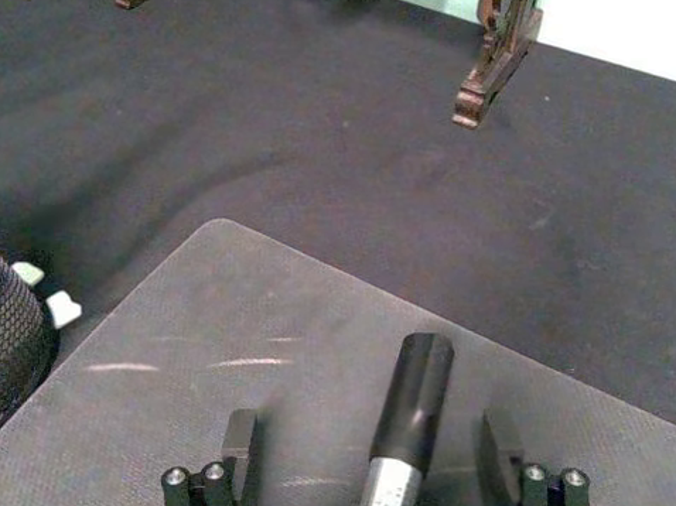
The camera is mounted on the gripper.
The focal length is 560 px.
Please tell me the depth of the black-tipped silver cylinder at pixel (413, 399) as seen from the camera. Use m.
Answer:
I'd estimate 0.18 m.
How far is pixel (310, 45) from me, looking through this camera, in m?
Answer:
The depth is 0.35 m.
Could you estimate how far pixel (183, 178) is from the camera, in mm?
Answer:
Maybe 275 mm.
